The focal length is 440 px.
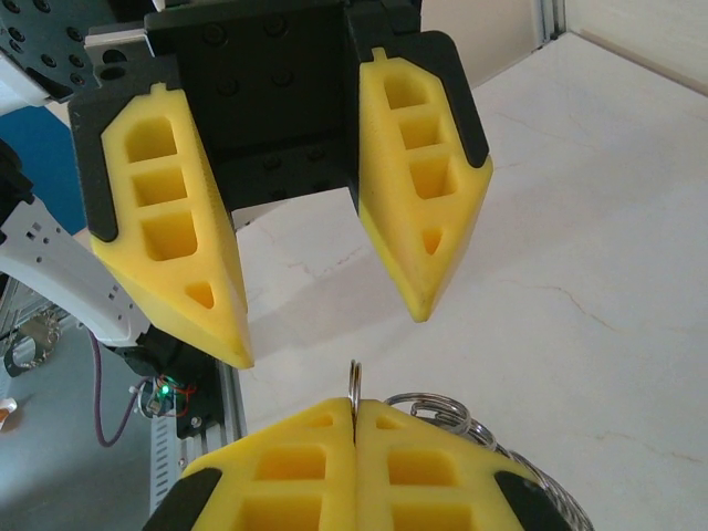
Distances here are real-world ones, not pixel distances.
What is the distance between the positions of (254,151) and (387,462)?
0.11m

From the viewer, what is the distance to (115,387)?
68.7 cm

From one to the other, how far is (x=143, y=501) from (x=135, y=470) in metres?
0.05

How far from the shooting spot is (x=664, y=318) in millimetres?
416

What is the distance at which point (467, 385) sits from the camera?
459 millimetres

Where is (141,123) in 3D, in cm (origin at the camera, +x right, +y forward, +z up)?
(-4.9, 10.0, 3.3)

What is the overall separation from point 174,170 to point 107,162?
14 mm

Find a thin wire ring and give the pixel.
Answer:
(354, 377)

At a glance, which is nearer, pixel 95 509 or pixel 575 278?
pixel 575 278

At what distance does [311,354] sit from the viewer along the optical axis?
0.57 meters

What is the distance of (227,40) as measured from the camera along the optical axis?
0.12 meters

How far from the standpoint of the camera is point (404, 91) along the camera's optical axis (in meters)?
0.11

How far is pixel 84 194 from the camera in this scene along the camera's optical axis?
93 millimetres

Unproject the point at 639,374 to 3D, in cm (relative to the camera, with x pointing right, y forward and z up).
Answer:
(26.7, 39.9, -10.1)

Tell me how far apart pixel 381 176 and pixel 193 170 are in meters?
0.05

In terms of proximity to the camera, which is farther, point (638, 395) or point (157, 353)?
point (157, 353)

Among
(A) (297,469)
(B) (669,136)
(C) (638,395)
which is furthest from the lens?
(B) (669,136)

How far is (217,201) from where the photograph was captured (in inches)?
4.55
